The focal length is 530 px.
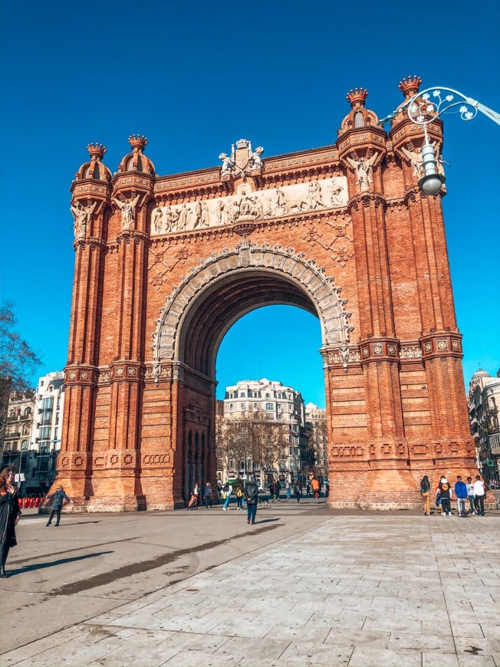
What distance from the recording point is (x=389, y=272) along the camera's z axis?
26.4 metres

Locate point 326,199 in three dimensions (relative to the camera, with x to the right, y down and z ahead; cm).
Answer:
(412, -723, 2844)

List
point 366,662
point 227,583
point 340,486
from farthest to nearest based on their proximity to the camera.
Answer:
1. point 340,486
2. point 227,583
3. point 366,662

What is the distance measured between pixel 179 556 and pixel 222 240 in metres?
20.9

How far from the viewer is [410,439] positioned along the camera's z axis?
23922mm

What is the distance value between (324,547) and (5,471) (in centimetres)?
716

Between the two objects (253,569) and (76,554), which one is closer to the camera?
(253,569)

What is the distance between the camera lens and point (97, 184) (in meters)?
30.9

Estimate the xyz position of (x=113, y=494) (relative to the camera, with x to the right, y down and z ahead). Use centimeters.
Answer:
(-675, 797, 2611)

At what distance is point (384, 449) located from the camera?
23.2 m

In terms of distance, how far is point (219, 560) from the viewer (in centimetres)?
1084

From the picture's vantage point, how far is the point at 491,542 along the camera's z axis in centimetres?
1278

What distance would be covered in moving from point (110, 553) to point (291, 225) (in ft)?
67.2

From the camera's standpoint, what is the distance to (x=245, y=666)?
4852 millimetres

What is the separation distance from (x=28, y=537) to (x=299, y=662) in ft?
45.9

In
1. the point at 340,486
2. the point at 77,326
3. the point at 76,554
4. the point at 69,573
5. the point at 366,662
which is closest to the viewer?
the point at 366,662

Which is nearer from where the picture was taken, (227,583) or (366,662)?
(366,662)

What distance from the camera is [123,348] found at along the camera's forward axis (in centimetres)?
2817

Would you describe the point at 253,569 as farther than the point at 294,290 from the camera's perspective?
No

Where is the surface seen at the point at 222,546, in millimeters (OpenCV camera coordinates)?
(-692, 5260, 13008)

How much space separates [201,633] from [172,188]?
2804 cm

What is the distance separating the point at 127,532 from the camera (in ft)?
55.3

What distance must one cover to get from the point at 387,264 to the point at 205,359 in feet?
42.1
